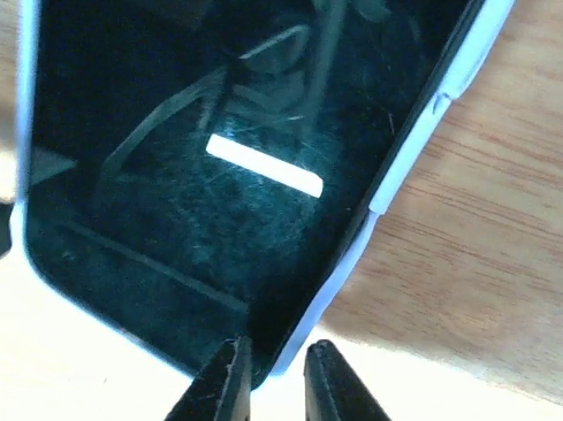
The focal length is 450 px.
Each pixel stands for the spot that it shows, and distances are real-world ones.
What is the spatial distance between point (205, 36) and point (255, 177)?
28mm

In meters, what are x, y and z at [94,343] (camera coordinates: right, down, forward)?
(-0.057, 0.041, 0.138)

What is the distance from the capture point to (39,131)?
101 mm

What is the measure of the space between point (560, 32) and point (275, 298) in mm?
71

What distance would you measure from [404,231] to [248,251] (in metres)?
0.033

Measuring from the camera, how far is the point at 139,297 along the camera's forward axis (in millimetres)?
111

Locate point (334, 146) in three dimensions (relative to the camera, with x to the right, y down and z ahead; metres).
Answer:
(0.010, -0.012, 0.083)

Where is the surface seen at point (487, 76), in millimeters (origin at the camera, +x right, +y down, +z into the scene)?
(34, -22, 74)

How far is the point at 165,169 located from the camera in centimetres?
9.5

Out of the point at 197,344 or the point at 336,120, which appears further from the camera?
the point at 197,344

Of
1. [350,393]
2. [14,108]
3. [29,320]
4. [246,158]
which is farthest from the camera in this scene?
[29,320]

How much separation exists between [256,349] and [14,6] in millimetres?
95

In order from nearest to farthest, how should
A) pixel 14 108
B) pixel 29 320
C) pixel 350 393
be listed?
pixel 350 393 → pixel 14 108 → pixel 29 320

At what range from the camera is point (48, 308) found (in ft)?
0.456

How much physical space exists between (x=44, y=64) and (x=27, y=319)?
0.294ft

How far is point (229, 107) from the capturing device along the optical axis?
0.086m

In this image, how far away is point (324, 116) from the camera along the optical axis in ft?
0.267

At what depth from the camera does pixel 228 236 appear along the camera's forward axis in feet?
0.319

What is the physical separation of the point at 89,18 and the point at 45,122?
0.026 metres

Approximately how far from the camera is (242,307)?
10.3 cm

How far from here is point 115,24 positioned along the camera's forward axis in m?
0.086

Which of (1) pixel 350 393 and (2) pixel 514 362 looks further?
(2) pixel 514 362
